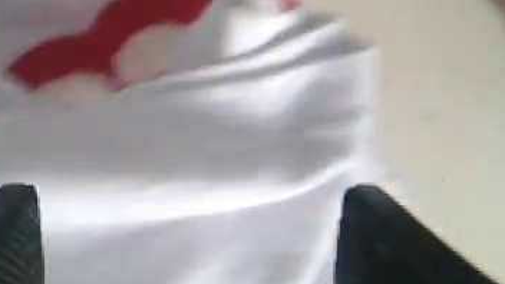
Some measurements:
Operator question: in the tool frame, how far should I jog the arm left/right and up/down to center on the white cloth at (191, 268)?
0.1 centimetres right, 6.7 centimetres down
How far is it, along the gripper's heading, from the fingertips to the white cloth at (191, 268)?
Approx. 7.8 centimetres
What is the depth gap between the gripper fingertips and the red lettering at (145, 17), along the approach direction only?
Approx. 10.4 centimetres
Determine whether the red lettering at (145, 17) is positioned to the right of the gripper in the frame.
No
